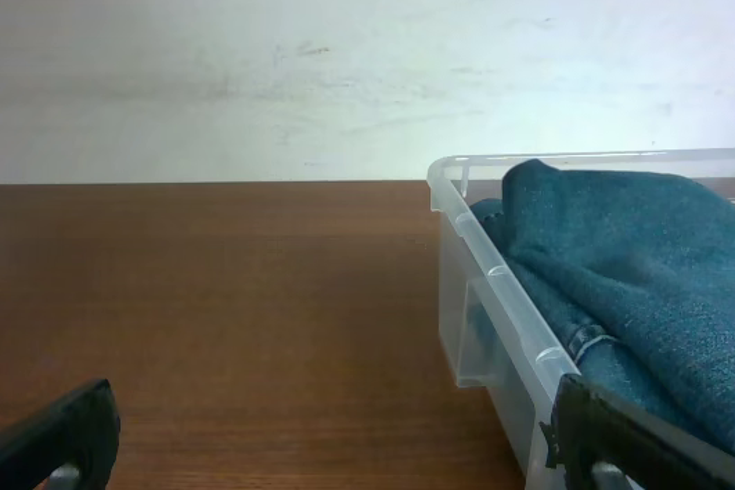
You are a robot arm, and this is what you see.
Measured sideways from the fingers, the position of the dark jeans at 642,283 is 5.2 inches to the right.
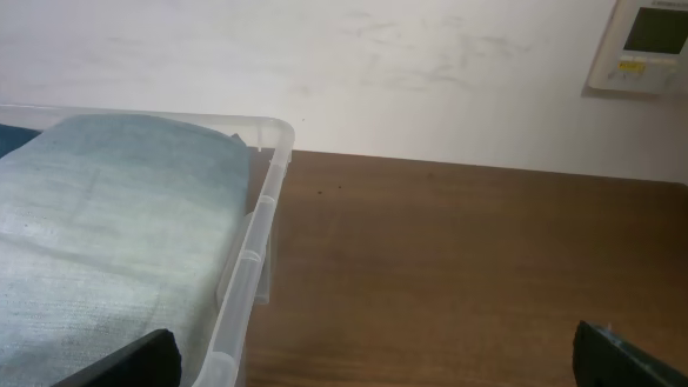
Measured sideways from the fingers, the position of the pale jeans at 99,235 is 5.5 inches to the left.
